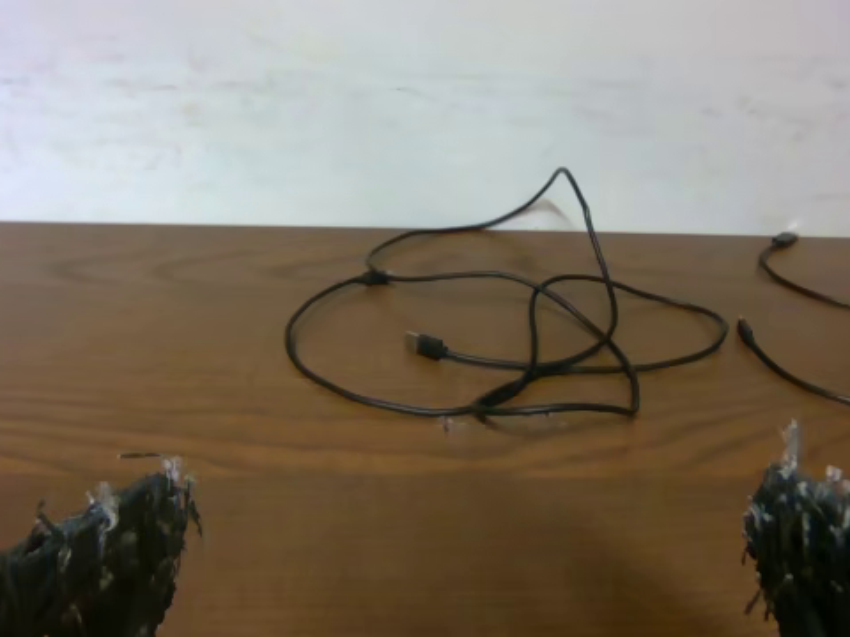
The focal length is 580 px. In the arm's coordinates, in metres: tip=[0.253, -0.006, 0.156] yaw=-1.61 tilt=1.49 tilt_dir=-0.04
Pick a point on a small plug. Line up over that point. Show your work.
Small plug: at (427, 345)
Going straight down, the gripper lands: below the picture
Gap right in the picture ≈ -0.017 m
Gap up in the picture ≈ 0.288 m
Picture right, in the arm's axes = (cos(yaw), sin(yaw)) = (cos(-1.61), sin(-1.61)) = (-0.039, -0.999)
Picture up, in the arm's axes = (-sin(yaw), cos(yaw)) = (0.999, -0.039)
Move = gap right × picture right + gap up × picture up = -0.017 × (-0.039, -0.999) + 0.288 × (0.999, -0.039) = (0.288, 0.006) m
Target = tip + move = (0.253, -0.006) + (0.288, 0.006) = (0.541, 0.000) m
Length of the move = √(0.288² + 0.006²) = 0.288 m
Lined up before moving (within 0.02 m)? 0.288 ≥ 0.02, so no
